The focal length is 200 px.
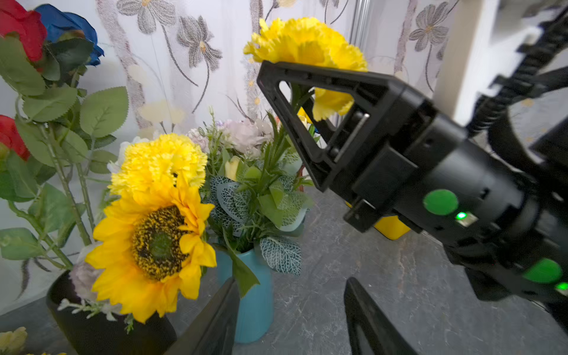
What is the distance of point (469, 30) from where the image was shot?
8.8 centimetres

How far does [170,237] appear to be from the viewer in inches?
5.68

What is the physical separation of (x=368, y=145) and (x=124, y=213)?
0.549ft

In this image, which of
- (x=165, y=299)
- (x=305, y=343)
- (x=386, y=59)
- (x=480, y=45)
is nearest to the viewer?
(x=480, y=45)

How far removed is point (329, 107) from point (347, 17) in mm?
701

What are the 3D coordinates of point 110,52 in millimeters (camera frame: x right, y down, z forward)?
(-325, -210, 361)

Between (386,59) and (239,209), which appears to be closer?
(239,209)

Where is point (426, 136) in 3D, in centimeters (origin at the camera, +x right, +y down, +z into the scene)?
(5.8, -1.5, 8.3)

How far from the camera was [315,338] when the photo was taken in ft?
1.22

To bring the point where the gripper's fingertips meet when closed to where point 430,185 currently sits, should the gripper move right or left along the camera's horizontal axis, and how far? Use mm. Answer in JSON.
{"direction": "right", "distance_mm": 67}

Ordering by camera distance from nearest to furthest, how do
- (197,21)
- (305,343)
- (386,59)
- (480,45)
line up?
(480,45) → (305,343) → (197,21) → (386,59)

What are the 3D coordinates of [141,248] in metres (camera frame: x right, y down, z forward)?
(-0.107, 0.050, 0.144)

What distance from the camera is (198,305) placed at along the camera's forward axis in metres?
0.40

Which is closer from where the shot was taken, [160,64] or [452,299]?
[160,64]

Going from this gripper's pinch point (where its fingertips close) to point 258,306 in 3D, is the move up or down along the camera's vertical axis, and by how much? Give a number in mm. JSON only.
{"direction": "down", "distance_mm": 150}

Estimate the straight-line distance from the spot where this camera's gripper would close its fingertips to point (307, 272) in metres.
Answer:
0.42

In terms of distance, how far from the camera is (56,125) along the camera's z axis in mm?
227

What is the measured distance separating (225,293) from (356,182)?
0.07 m

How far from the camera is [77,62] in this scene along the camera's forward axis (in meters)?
0.24

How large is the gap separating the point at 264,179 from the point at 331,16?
2.069ft

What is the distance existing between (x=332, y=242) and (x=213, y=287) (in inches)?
12.58

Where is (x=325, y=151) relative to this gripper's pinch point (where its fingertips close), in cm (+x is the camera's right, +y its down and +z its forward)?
(1.9, -6.2, 0.7)

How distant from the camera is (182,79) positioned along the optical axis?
44.9 centimetres

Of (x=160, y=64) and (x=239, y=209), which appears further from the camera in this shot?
(x=160, y=64)

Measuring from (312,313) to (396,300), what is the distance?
19.3 centimetres

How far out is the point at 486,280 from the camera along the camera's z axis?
114 mm

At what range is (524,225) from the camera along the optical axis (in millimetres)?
92
